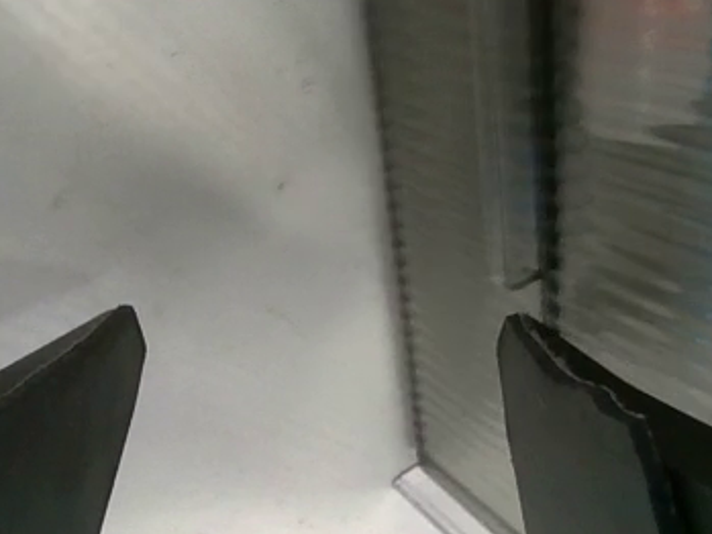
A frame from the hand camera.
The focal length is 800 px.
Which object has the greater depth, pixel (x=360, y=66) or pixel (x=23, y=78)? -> Pixel (x=360, y=66)
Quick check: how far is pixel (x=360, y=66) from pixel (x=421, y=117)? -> 22 millimetres
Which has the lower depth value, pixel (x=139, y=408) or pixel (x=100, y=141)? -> Pixel (x=100, y=141)
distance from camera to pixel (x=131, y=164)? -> 153 millimetres
